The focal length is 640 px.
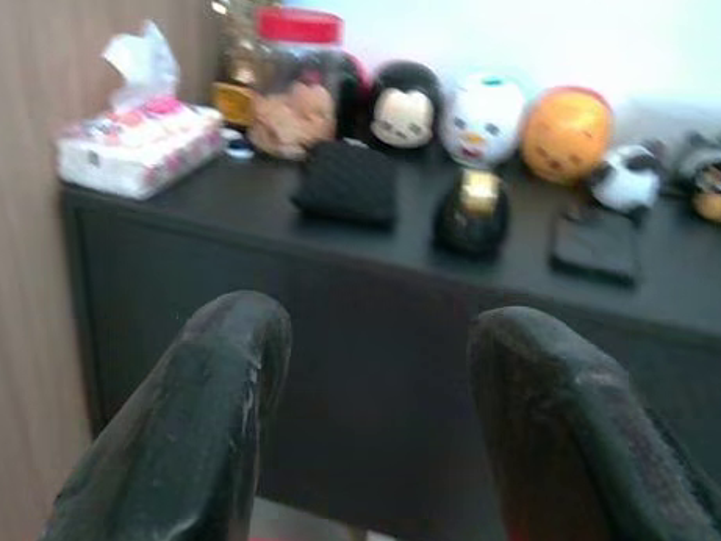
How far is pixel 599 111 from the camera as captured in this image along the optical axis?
2.626 ft

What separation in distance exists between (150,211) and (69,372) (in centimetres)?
24.2

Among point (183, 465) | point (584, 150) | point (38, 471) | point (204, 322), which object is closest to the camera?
point (183, 465)

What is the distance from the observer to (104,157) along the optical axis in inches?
23.68

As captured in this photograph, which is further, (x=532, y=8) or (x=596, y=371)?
(x=532, y=8)

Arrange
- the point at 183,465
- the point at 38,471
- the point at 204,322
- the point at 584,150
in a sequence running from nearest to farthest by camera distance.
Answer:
1. the point at 183,465
2. the point at 204,322
3. the point at 38,471
4. the point at 584,150

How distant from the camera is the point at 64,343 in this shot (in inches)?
27.20

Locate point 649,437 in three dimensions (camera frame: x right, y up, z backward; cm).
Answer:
(2.9, -1.6, -6.4)

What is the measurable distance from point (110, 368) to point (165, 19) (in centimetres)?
42.3

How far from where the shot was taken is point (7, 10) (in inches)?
20.61

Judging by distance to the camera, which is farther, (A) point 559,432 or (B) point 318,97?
(B) point 318,97

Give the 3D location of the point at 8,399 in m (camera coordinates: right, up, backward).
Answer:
(-0.357, -0.130, -0.621)

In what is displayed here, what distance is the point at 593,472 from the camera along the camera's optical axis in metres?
0.062

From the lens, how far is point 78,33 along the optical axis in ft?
2.023

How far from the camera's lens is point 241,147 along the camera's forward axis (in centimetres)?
78.2

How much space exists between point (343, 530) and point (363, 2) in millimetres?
777

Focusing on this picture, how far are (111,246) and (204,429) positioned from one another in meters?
0.626

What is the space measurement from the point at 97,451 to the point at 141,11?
757mm

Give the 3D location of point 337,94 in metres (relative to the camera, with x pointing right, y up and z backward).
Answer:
(-0.031, 0.219, -0.793)

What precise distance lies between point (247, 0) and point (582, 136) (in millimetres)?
454

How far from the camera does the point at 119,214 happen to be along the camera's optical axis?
2.022ft

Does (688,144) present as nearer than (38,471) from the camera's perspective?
No

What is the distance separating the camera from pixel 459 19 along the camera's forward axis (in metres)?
0.860
